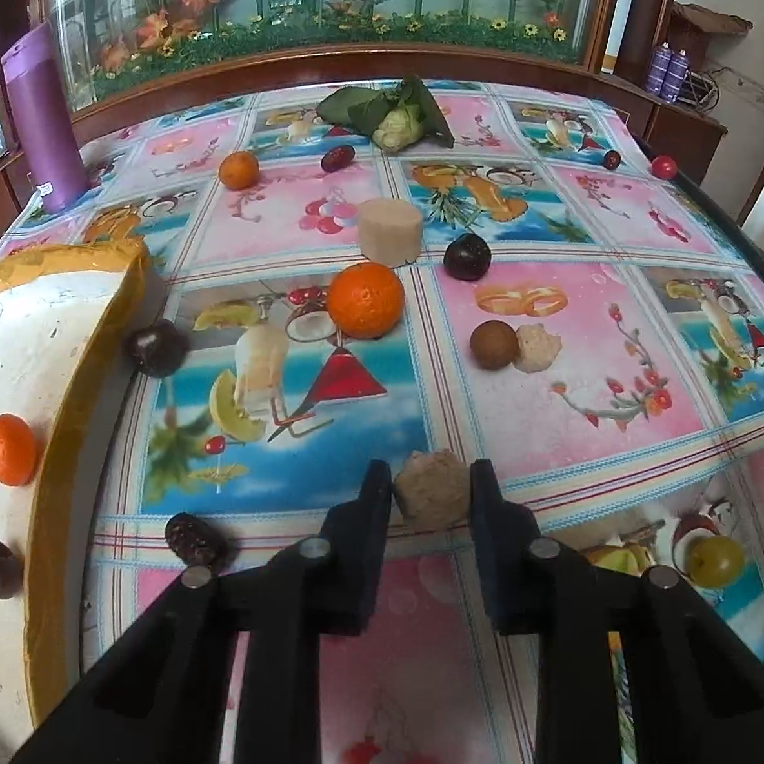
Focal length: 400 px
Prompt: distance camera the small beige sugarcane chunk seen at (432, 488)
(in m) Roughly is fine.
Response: I'd say 0.11 meters.

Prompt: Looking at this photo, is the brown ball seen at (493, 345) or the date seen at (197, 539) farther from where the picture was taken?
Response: The brown ball is the more distant one.

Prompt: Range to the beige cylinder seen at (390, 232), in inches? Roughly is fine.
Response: Depth: 8 inches.

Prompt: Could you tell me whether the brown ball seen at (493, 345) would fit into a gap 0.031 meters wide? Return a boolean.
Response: True

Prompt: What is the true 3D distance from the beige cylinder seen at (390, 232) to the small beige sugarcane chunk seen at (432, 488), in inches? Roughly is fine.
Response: ~5 inches

